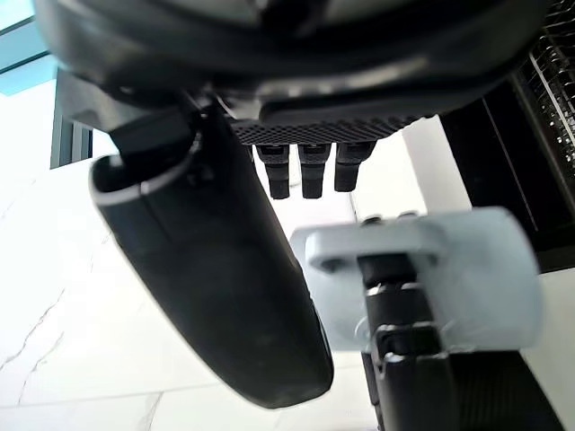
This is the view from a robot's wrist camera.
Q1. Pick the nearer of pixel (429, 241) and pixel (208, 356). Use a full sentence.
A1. Between pixel (429, 241) and pixel (208, 356), the one more in the foreground is pixel (208, 356).

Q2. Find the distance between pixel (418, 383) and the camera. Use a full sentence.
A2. From the lens, pixel (418, 383) is about 100 millimeters away.

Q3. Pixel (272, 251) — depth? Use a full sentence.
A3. The distance between the camera and pixel (272, 251) comes out to 62 millimeters.

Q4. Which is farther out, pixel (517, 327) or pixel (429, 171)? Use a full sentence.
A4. Between pixel (429, 171) and pixel (517, 327), the one that lies farther from the camera is pixel (429, 171).

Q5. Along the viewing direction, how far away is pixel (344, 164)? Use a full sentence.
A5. Looking through the camera, pixel (344, 164) is about 152 millimeters away.

